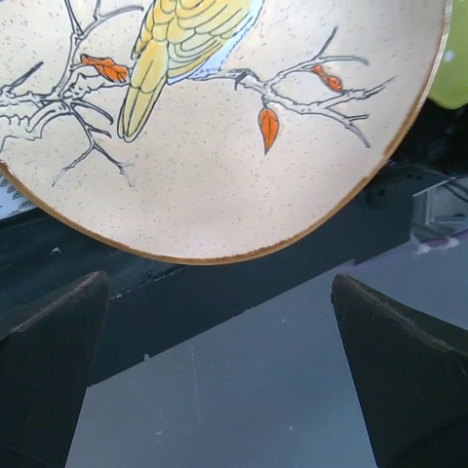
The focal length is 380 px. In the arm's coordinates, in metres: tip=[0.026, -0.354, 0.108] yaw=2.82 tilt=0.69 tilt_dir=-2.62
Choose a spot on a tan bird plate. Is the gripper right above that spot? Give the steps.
Tan bird plate: pixel (186, 131)
Where the gripper would land: (165, 234)
Offset right in the image: about 0.015 m
Offset up in the image: about 0.051 m
Image right, in the arm's axes = (cos(yaw), sin(yaw)) = (cos(2.82), sin(2.82)) = (-0.949, 0.316)
Image up, in the arm's axes = (-sin(yaw), cos(yaw)) = (-0.316, -0.949)
Move = offset right * image right + offset up * image up = 0.015 * (-0.949, 0.316) + 0.051 * (-0.316, -0.949) = (-0.030, -0.044) m
Target = tip + move = (0.026, -0.354) + (-0.030, -0.044) = (-0.004, -0.398) m
Distance to move = sqrt((-0.030)^2 + (-0.044)^2) = 0.053 m
Lined up (within 0.02 m)? 0.053 >= 0.02, so no
